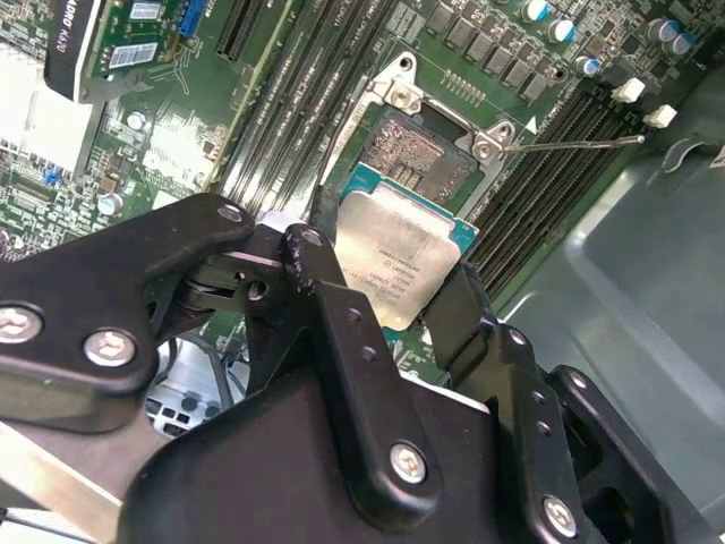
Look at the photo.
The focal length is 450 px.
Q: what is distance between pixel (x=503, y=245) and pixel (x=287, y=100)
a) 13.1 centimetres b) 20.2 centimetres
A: a) 13.1 centimetres
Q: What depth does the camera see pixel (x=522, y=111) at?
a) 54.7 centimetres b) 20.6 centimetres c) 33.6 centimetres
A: b) 20.6 centimetres
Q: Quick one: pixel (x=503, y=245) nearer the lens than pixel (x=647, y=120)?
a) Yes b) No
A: b) No
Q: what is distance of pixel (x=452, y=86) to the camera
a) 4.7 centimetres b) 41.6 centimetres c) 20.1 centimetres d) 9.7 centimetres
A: c) 20.1 centimetres
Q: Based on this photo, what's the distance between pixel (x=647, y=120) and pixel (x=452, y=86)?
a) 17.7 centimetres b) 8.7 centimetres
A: b) 8.7 centimetres
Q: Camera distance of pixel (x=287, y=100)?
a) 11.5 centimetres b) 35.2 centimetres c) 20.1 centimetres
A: c) 20.1 centimetres
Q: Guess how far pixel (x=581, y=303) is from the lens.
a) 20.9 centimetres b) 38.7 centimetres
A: a) 20.9 centimetres
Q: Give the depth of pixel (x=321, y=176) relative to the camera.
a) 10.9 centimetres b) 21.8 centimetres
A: b) 21.8 centimetres
